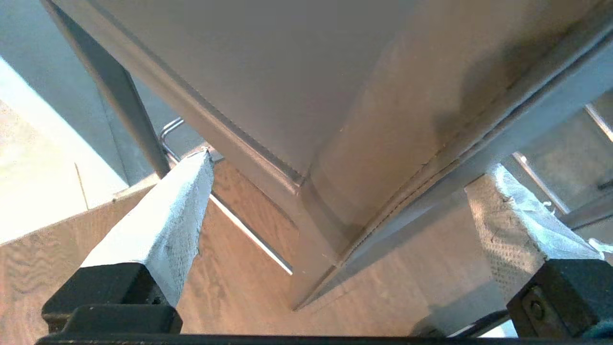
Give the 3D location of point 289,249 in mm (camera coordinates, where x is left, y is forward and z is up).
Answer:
(47, 749, -175)

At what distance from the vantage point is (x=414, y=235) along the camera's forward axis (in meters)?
0.830

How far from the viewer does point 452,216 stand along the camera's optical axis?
87.1 centimetres

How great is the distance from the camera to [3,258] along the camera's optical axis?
0.636 meters

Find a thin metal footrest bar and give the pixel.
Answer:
(168, 131)

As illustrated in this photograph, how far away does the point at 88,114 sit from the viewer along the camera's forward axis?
0.570 m

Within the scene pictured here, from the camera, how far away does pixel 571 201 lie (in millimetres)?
963

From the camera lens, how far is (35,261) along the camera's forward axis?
0.640m

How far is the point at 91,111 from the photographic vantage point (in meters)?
0.592

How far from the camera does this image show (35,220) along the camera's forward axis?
67.0 cm
